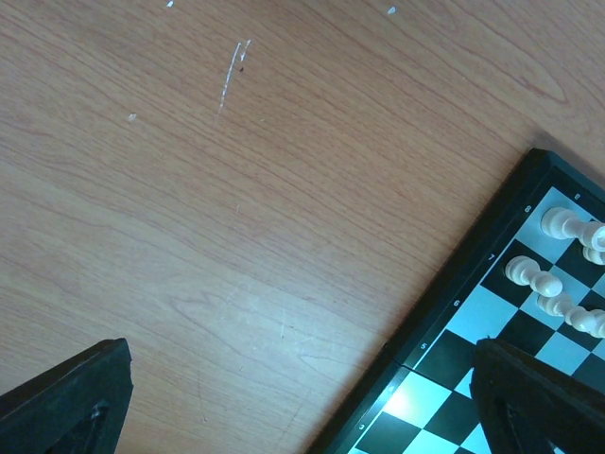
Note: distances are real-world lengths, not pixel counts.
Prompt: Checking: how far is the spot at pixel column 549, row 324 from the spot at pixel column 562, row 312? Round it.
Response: Around 0.02 m.

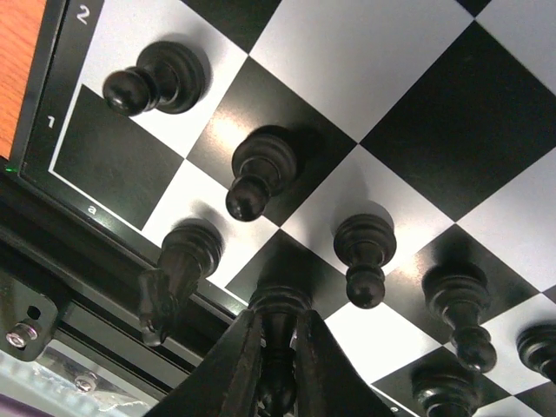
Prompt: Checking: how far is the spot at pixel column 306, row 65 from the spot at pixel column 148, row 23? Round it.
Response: Around 0.04 m.

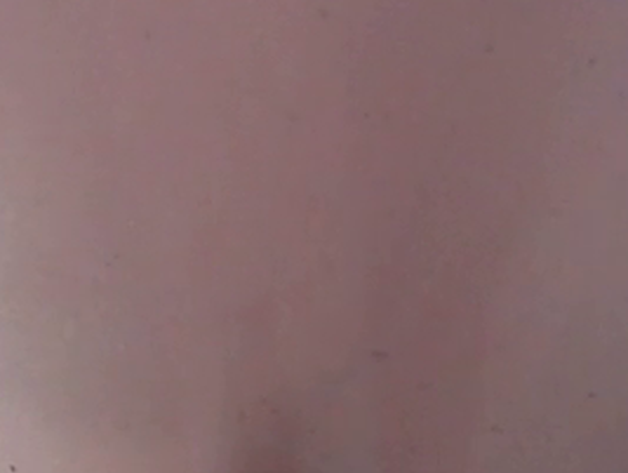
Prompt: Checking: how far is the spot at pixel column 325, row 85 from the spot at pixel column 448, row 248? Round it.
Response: Around 0.02 m.

